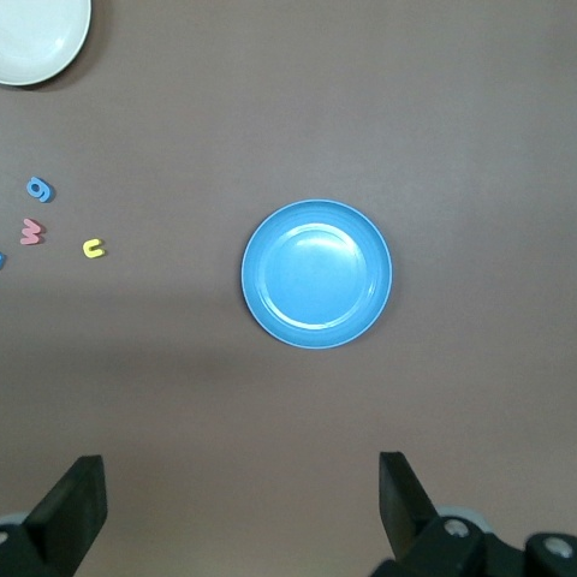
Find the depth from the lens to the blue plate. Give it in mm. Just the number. 626
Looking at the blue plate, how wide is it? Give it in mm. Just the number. 196
